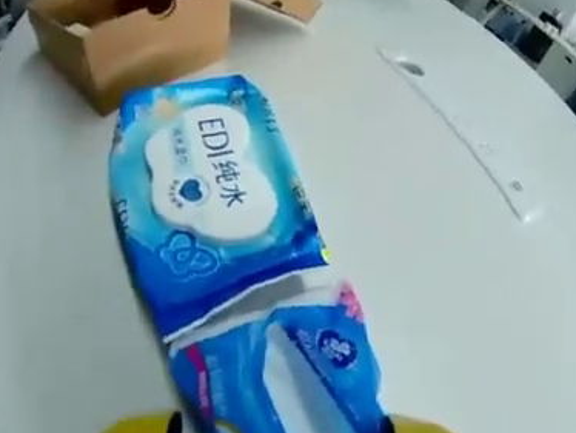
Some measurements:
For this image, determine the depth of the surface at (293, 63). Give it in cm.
Approximately 35cm
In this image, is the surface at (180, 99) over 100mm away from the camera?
Yes
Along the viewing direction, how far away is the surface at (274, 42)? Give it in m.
Approximately 0.37m
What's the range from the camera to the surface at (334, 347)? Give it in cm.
Approximately 13cm
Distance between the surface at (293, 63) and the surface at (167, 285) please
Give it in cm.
Approximately 29cm
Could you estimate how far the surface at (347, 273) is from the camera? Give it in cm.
Approximately 21cm
